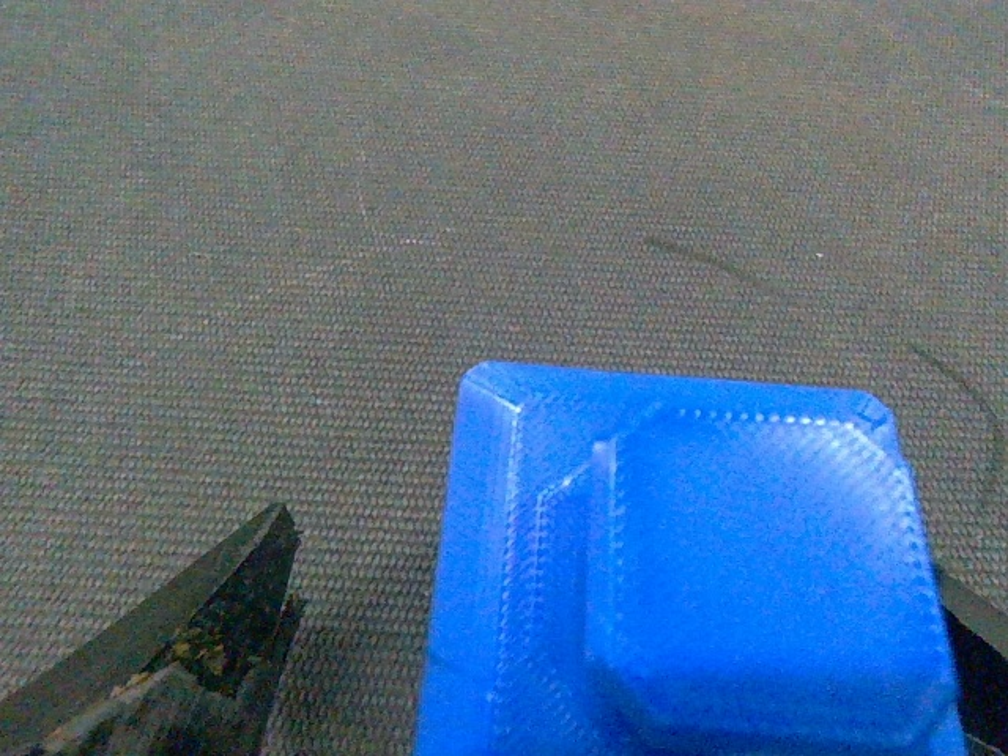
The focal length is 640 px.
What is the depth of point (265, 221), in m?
0.164
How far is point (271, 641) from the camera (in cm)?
8.9
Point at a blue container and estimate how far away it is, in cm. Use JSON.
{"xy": [684, 567], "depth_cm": 5.6}
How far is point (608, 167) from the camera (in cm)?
17.9
